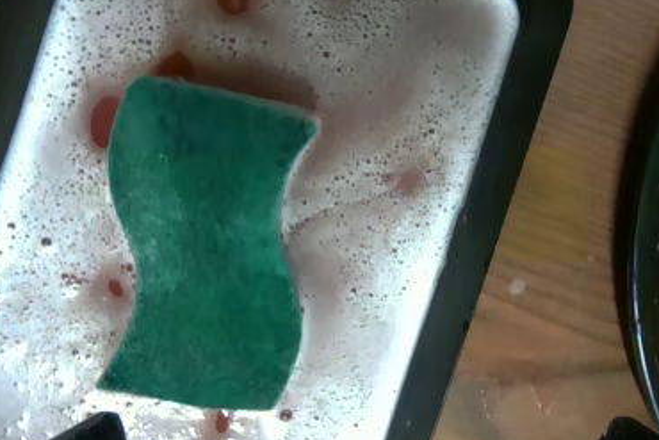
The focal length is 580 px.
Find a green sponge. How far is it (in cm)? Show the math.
Location: (207, 143)
Edges: (193, 404), (216, 90)
Apparent size = √((216 − 193)² + (404 − 90)²) = 315 px
Actual size ≈ 11.7 cm
Depth = focal length × actual size ÷ apparent size = 580 × 11.7 ÷ 315 = 21.5 cm
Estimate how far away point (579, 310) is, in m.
0.279
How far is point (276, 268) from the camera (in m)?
0.222
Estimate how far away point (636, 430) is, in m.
0.086
